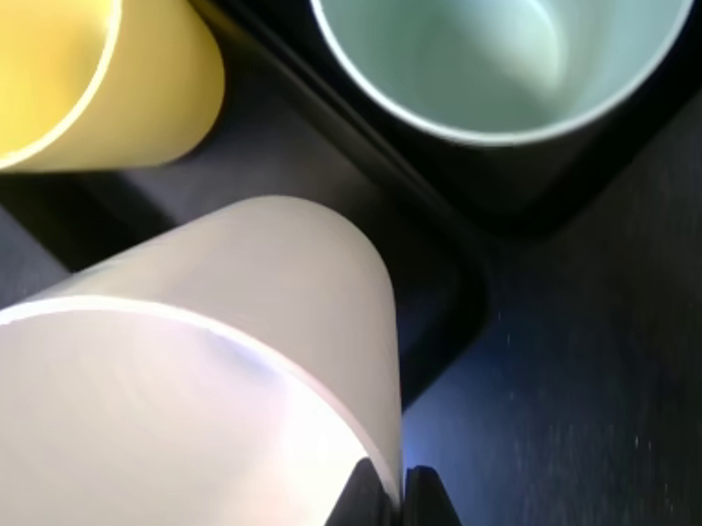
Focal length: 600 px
At which pixel can you see a green cup, and how far away, in centimetres? (499, 33), 19.0cm
Please compute the straight-line distance between the point at (651, 504) and the point at (477, 4). [centimetres] Tell me briefly. Straight-line distance, the point at (651, 504) to the point at (477, 4): 17.2cm.
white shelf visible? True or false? False.
What's the z-distance of the point at (59, 508) from the camera (centimetres)? Tell me briefly. The point at (59, 508) lies at roughly 10.8cm from the camera.
The point at (372, 503) from the white cup seen at (156, 429), distance (centimetres)? Answer in a sentence. The actual distance between the point at (372, 503) and the white cup seen at (156, 429) is close to 6.4cm.
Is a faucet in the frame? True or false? False.
